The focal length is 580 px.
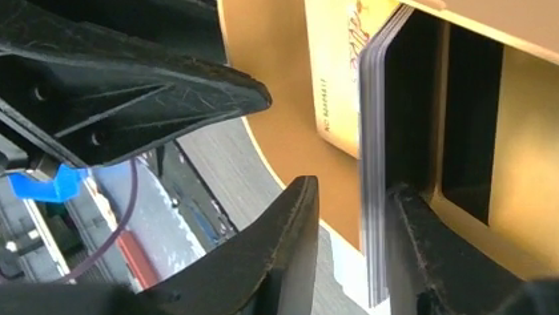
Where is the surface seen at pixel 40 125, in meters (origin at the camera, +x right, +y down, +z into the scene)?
(-0.082, -0.012, 0.214)

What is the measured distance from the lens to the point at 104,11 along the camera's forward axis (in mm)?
221

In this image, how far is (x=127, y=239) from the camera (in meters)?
0.95

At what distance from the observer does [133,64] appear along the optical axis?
19.8cm

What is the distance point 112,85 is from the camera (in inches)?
8.33

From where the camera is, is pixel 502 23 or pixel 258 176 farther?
pixel 258 176

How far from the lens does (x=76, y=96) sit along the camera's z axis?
0.720ft

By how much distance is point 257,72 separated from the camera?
22.0 centimetres

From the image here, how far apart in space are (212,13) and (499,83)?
114mm

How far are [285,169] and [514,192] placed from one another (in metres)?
0.09

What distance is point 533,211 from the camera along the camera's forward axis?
16.1cm

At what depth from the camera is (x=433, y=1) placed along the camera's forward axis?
0.12m

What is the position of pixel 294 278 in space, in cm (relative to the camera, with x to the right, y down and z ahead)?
(0.3, 2.0, 9.9)

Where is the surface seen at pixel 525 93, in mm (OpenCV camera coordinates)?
(65, -17, 145)

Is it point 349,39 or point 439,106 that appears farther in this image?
point 349,39

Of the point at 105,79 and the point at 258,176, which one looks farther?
the point at 258,176

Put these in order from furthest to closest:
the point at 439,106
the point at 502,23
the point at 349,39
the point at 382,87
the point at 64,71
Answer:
the point at 64,71, the point at 349,39, the point at 439,106, the point at 382,87, the point at 502,23

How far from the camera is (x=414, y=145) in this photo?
164mm

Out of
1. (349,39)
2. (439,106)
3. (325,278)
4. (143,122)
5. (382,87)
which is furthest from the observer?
(325,278)

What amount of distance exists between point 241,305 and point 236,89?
0.474 ft

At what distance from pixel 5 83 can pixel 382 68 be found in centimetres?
13.1

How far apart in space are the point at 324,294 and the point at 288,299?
0.29 m

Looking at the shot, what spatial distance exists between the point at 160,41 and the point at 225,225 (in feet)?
0.93
